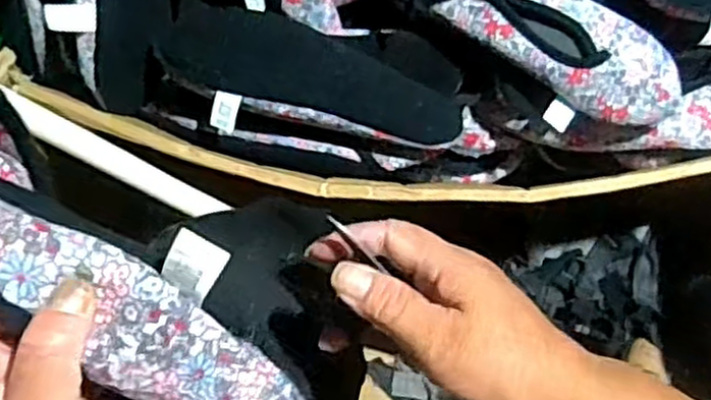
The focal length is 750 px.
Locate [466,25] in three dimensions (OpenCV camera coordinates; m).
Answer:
(0.091, -0.143, 0.606)

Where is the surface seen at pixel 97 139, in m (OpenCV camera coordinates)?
(-0.217, -0.053, 0.682)

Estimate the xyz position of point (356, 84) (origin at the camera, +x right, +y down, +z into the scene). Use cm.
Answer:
(0.2, -10.1, 66.3)

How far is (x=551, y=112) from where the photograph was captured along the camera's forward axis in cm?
60.9

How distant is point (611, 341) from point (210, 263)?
0.590m

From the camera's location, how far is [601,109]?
597mm

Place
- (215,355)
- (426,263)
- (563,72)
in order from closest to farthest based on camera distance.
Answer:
(215,355) < (426,263) < (563,72)

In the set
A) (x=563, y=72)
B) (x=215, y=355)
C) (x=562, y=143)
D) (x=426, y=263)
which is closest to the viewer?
(x=215, y=355)

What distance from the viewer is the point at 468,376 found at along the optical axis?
1.089 feet

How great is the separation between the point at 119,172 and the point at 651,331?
54.9 centimetres

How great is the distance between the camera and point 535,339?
333 millimetres

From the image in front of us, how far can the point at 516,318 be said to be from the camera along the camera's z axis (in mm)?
338

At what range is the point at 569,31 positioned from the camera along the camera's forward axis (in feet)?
1.982

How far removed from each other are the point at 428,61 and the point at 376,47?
0.047 m

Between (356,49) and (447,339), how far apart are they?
1.250 ft

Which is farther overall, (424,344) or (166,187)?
(166,187)

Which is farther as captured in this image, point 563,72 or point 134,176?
point 134,176

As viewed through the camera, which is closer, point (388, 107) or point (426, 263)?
point (426, 263)

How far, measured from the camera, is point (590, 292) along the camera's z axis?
0.790 meters

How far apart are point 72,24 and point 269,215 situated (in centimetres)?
29.5

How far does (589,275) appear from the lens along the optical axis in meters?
0.794

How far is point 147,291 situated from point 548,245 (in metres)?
0.565

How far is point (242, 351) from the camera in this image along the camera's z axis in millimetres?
318
